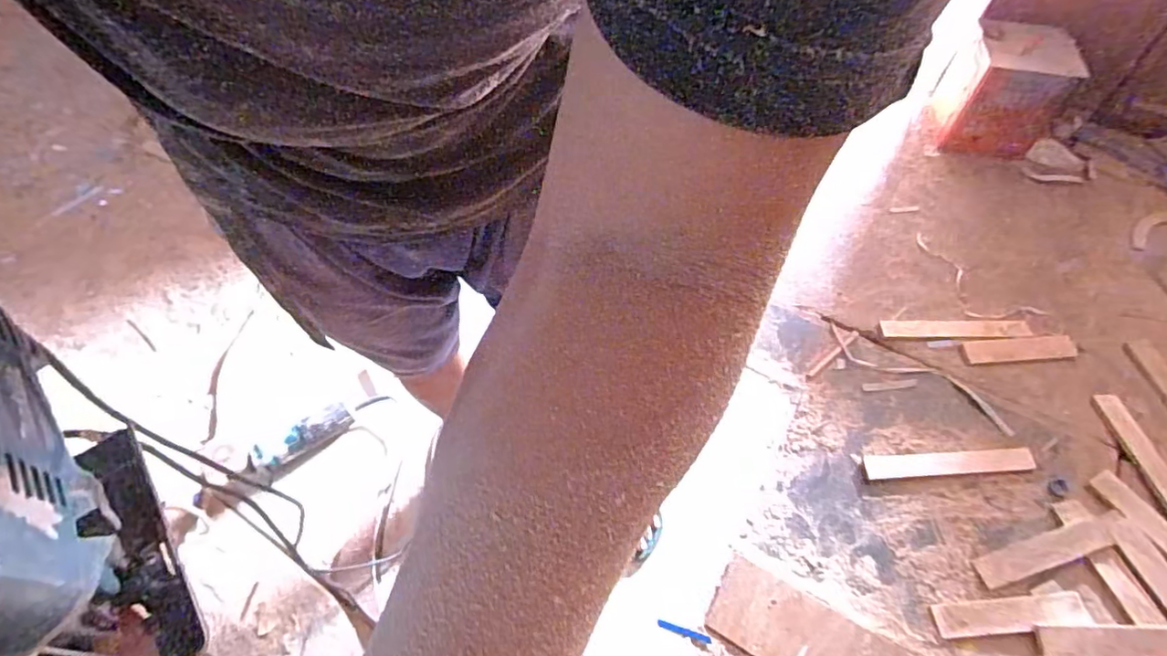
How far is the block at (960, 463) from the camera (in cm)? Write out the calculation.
Edges: (863, 468), (1034, 459)
Real size ≈ 33.3 cm
Size in pixels = √((1034 − 863)² + (468 − 459)²) = 171 px
Focal length ≈ 580 px
Distance = focal length × real size / size in pixels = 580 × 33.3 / 171 = 112.9 cm
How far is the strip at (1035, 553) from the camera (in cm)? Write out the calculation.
Edges: (978, 575), (1109, 527)
Real size ≈ 24.1 cm
Size in pixels = √((1109 − 978)² + (575 − 527)²) = 140 px
Distance = focal length × real size / size in pixels = 580 × 24.1 / 140 = 99.8 cm
